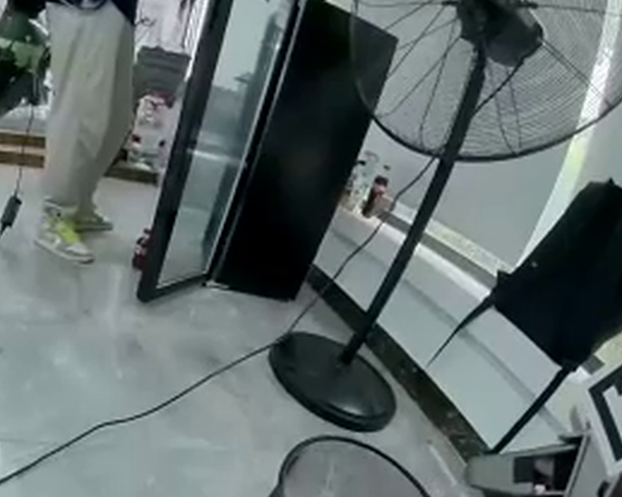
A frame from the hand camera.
How far off is the black fridge seen at (267, 114) from whoever took this picture?
About 122.7 centimeters.
How far off is the point at (99, 378) from whoever took this picture?
About 67.5 centimeters.
How far off is the point at (10, 334) from whoever took this picture?
About 64.8 centimeters.
How far off is the point at (42, 380) from whoever took this picture?
About 57.9 centimeters.
How far off is the point at (303, 267) from whoever took this picture?
About 151.4 centimeters.
How far off is the point at (10, 351) from whoever took this picture?
About 60.2 centimeters.
From where this photo was taken, how far away is the point at (462, 207)?
About 153.7 centimeters.
How far away does the point at (186, 234) sit from the point where this was shot?
About 111.0 centimeters.
